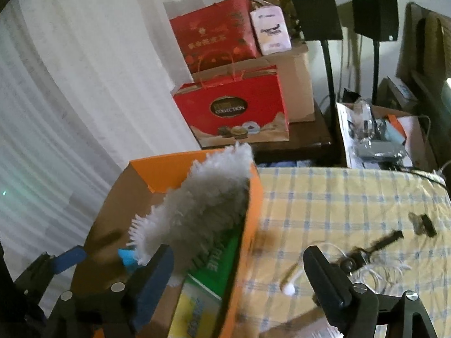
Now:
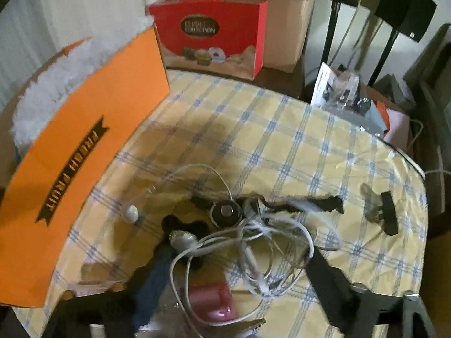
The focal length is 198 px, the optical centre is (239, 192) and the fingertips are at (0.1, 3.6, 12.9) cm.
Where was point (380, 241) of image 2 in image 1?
[428, 243]
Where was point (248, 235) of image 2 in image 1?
[363, 273]
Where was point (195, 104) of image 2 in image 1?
[290, 198]
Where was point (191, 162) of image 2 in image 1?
[312, 243]
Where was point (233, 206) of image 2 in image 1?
[351, 261]
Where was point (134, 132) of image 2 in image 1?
[256, 232]
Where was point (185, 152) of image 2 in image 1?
[304, 237]
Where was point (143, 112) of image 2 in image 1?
[258, 216]
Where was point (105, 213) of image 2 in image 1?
[265, 295]
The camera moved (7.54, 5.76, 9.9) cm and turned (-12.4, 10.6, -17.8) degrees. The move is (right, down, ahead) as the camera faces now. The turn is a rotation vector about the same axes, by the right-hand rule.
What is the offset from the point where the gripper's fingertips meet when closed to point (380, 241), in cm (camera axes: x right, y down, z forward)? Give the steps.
Same point in image 1: (428, 243)
Lens distortion: too large to triangulate
Depth ≈ 14.1 cm
Right of the camera ≈ 12.7 cm
Down from the camera ≈ 4.4 cm
Offset = (right, down, depth) − fingertips = (12.7, 4.4, 14.1) − (0.1, 3.6, 12.9) = (12.6, 0.8, 1.2) cm
Would the fingertips close on that exact spot? no
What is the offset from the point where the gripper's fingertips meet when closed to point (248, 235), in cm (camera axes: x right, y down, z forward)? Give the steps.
Same point in image 1: (363, 273)
Lens distortion: too large to triangulate
Depth ≈ 13.6 cm
Right of the camera = (x − centre x) × depth / focal length = (248 − 239) × 13.6 / 198 = 0.6 cm
Down from the camera = (y − centre y) × depth / focal length = (235 − 192) × 13.6 / 198 = 3.0 cm
Offset = (right, down, depth) − fingertips = (0.6, 3.0, 13.6) − (0.1, 3.6, 12.9) = (0.5, -0.6, 0.7) cm
Would the fingertips close on that exact spot? maybe
